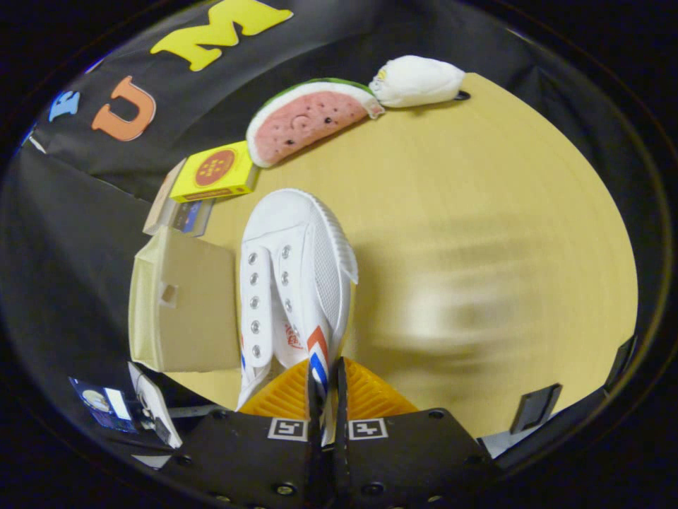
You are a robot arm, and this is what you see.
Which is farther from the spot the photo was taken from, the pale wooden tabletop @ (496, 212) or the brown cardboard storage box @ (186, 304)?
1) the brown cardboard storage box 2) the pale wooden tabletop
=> 1
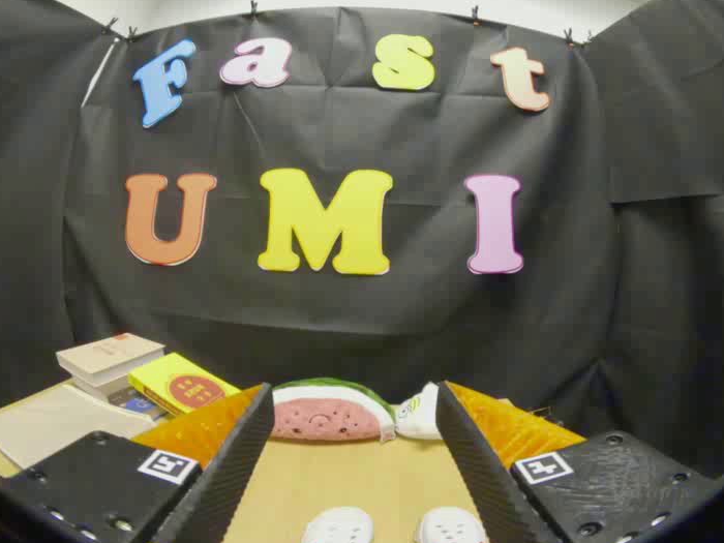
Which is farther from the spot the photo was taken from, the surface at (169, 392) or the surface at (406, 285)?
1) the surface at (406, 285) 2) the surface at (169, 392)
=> 1
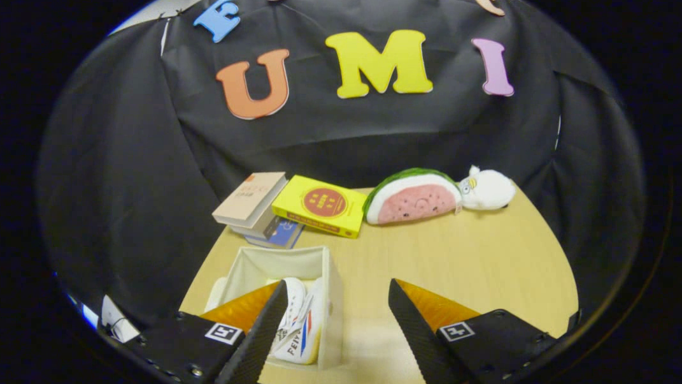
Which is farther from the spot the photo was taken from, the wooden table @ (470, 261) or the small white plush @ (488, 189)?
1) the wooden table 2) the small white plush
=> 2
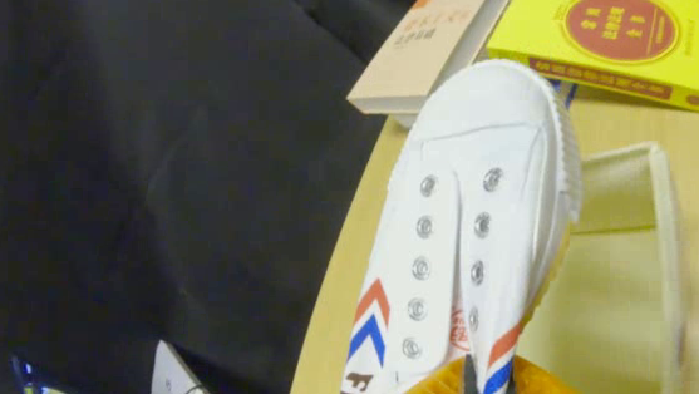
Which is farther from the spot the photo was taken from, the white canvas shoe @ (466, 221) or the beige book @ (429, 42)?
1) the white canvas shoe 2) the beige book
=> 2
